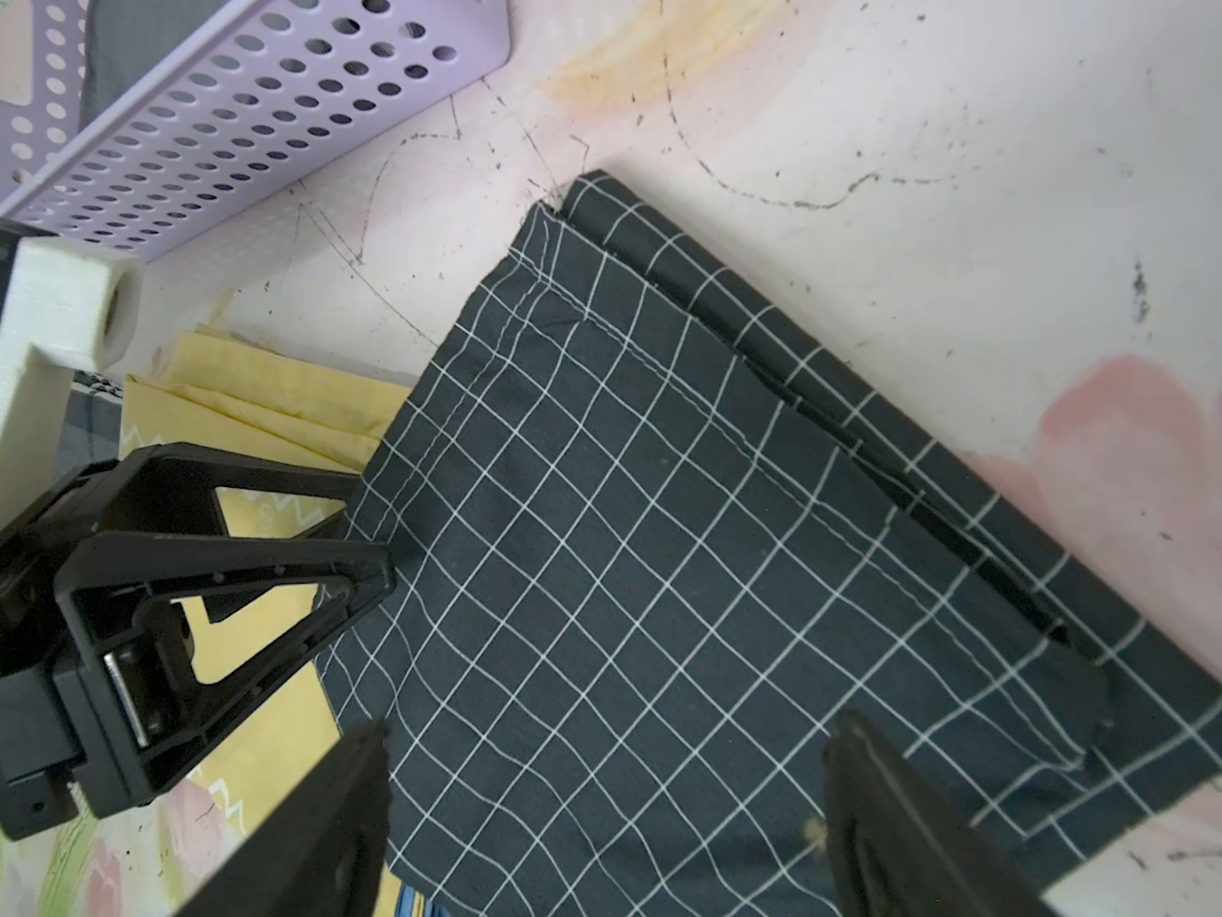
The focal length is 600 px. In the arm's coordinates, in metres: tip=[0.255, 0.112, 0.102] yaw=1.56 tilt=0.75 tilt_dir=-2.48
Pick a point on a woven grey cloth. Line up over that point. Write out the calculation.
Woven grey cloth: at (700, 557)
Spot straight below the gripper: (755, 631)
Gap right in the picture ≈ -0.015 m
Gap up in the picture ≈ 0.018 m
Picture right, in the arm's axes = (cos(yaw), sin(yaw)) = (cos(1.56), sin(1.56)) = (0.011, 1.000)
Picture up, in the arm's axes = (-sin(yaw), cos(yaw)) = (-1.000, 0.011)
Move = gap right × picture right + gap up × picture up = -0.015 × (0.011, 1.000) + 0.018 × (-1.000, 0.011) = (-0.018, -0.015) m
Goal = tip + move = (0.255, 0.112) + (-0.018, -0.015) = (0.237, 0.097) m
Distance to move = √((-0.018)² + (-0.015)²) = 0.023 m
Lined up before moving (within 0.02 m)? 0.023 ≥ 0.02, so no
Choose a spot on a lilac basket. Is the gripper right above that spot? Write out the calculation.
Lilac basket: at (368, 24)
Spot straight below the gripper: (755, 631)
Gap right in the picture ≈ -0.112 m
Gap up in the picture ≈ 0.179 m
Picture right, in the arm's axes = (cos(yaw), sin(yaw)) = (cos(1.56), sin(1.56)) = (0.011, 1.000)
Picture up, in the arm's axes = (-sin(yaw), cos(yaw)) = (-1.000, 0.011)
Move = gap right × picture right + gap up × picture up = -0.112 × (0.011, 1.000) + 0.179 × (-1.000, 0.011) = (-0.180, -0.110) m
Goal = tip + move = (0.255, 0.112) + (-0.180, -0.110) = (0.075, 0.002) m
Distance to move = √((-0.180)² + (-0.110)²) = 0.211 m
Lined up (within 0.02 m)? 0.211 ≥ 0.02, so no
